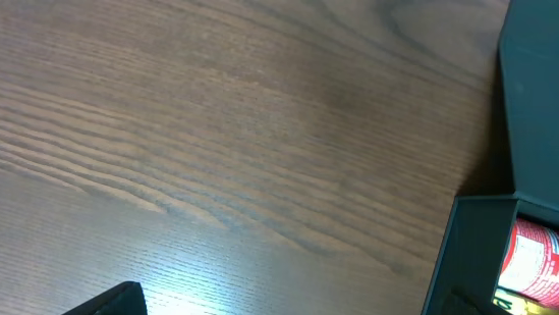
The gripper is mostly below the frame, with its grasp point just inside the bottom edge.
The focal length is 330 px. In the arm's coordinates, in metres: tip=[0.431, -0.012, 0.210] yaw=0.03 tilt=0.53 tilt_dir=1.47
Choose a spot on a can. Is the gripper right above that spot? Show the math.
Can: pixel (551, 260)
Spot straight below the gripper: (271, 235)
Error right in the picture ≈ 0.216 m
Error up in the picture ≈ -0.012 m
Picture right, in the arm's axes = (cos(yaw), sin(yaw)) = (cos(0.03), sin(0.03)) = (1.000, 0.030)
Picture up, in the arm's axes = (-sin(yaw), cos(yaw)) = (-0.030, 1.000)
Move = error right * picture right + error up * picture up = 0.216 * (1.000, 0.030) + (-0.012) * (-0.030, 1.000) = (0.216, -0.006) m
Goal = tip + move = (0.431, -0.012) + (0.216, -0.006) = (0.647, -0.018) m
Length of the move = sqrt(0.216^2 + (-0.006)^2) = 0.216 m
Lined up (within 0.02 m)? 0.216 >= 0.02, so no
